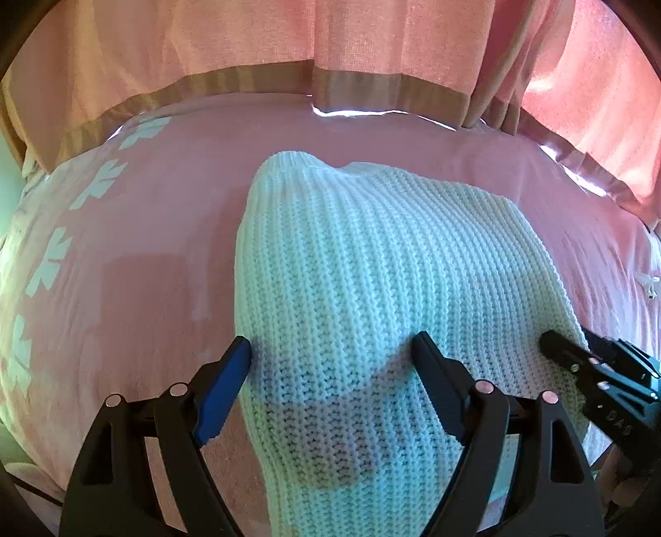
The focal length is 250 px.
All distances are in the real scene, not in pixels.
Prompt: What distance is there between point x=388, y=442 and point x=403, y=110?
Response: 446 mm

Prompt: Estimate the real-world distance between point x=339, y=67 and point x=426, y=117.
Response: 175 mm

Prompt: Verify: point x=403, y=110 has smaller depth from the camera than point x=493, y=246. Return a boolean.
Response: False

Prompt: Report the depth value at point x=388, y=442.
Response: 92 mm

